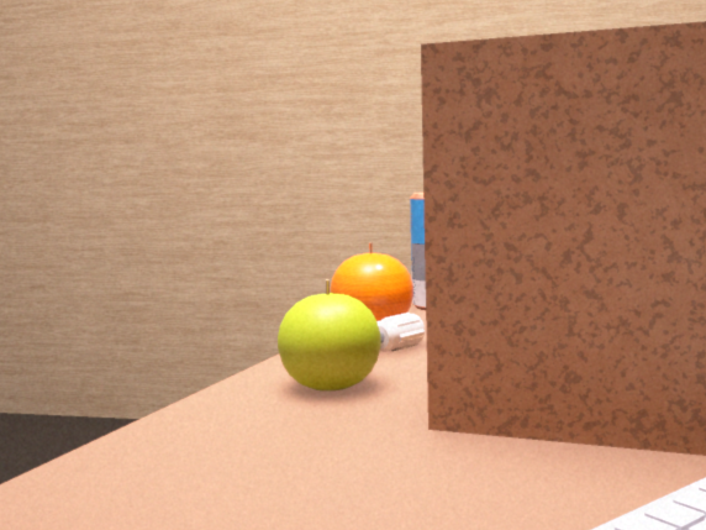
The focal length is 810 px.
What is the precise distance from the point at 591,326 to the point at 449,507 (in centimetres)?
13.0

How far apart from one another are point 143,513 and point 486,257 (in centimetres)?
21.9

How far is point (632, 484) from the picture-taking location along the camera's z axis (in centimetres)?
38.4

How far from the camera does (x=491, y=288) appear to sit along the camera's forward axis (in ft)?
1.472

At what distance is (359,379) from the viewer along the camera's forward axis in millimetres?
551

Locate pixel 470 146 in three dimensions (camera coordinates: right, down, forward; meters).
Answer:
(0.065, -0.065, 0.443)

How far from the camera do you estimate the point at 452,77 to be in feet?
1.450

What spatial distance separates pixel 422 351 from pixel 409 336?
1.7 cm

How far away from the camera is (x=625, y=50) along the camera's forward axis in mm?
407

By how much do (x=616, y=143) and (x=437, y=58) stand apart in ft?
0.352

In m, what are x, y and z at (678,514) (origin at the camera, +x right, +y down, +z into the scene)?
(0.126, 0.097, 0.312)

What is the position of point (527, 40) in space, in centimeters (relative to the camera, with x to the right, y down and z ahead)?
(9.2, -11.9, 42.4)

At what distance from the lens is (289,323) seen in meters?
0.546

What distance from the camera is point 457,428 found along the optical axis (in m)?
0.467

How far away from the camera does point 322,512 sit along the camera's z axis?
0.367m

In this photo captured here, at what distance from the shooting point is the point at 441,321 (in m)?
0.462

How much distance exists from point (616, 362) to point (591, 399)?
2.5cm
